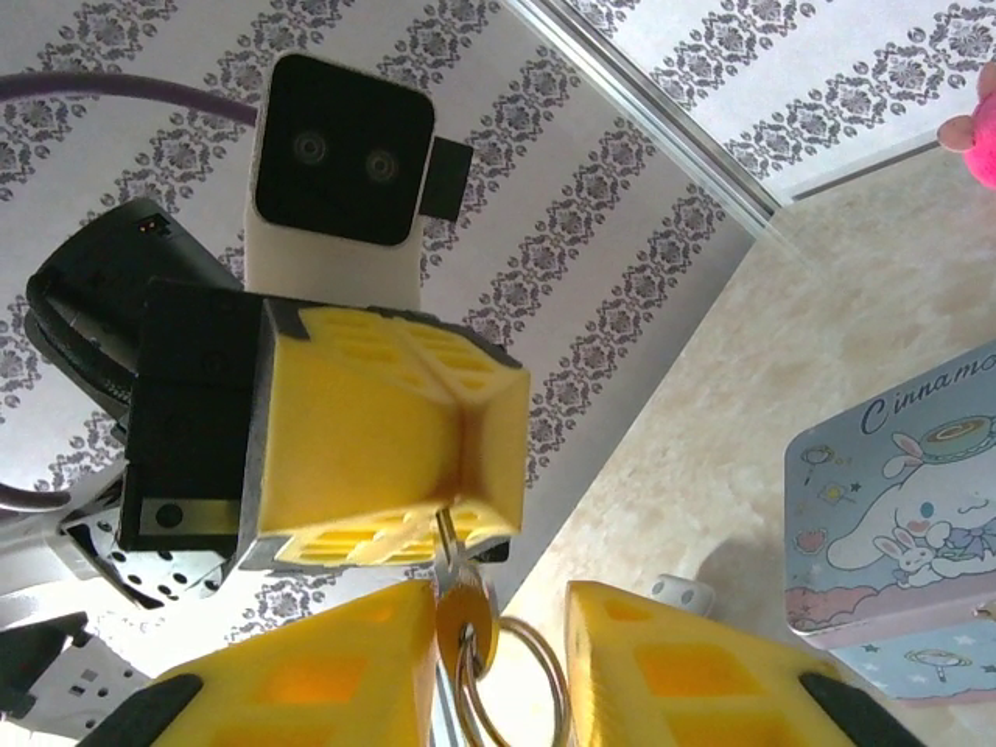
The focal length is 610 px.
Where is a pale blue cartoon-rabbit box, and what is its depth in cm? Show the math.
Pixel: (890, 483)
Endpoints: (890, 391), (890, 696)
Size in the image = 696 − 391 = 305 px
Real size ≈ 14.9 cm
Depth = focal length × real size ÷ size in the image = 610 × 14.9 ÷ 305 = 29.8 cm
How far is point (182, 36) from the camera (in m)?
0.693
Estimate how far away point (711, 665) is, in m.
0.071
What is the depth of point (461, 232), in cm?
77.4
